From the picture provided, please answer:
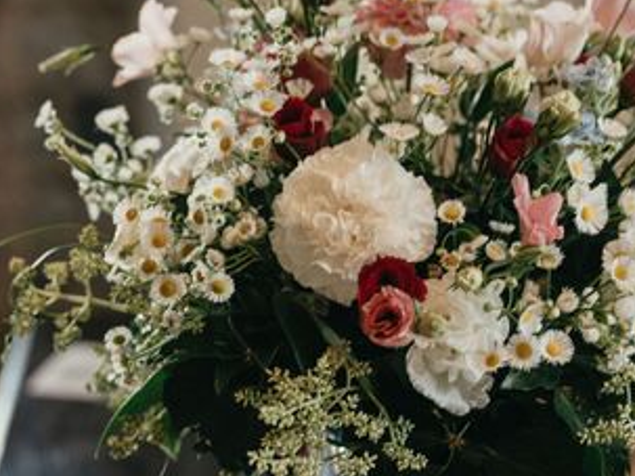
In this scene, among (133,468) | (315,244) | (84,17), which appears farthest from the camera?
(84,17)

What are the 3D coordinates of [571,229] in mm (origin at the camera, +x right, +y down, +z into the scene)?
(182, -6, 1173)

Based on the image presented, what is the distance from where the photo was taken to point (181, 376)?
3.89 ft

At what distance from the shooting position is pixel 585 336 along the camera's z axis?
1.11 meters

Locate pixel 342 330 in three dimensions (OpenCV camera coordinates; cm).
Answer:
(2, 7, 116)

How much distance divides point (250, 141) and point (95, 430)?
1.46 metres

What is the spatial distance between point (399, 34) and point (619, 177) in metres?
0.20

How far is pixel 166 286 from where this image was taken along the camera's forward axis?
1144 millimetres

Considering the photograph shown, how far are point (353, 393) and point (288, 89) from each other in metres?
0.23

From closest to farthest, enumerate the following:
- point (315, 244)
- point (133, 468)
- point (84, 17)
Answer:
point (315, 244)
point (133, 468)
point (84, 17)

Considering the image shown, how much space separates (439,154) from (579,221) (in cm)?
17

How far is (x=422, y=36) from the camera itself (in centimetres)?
121

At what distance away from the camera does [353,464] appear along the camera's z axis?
1085mm

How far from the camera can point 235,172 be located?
117 centimetres

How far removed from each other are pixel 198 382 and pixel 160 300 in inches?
2.9

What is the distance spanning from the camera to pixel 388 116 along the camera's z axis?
122cm

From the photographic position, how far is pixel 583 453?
1.14 metres

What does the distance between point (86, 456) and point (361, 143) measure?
1.42 m

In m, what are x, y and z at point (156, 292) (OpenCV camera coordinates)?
(-0.11, 0.04, 1.15)

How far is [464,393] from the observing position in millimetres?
1103

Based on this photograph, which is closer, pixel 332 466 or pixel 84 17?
pixel 332 466

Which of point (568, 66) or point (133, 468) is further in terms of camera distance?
point (133, 468)
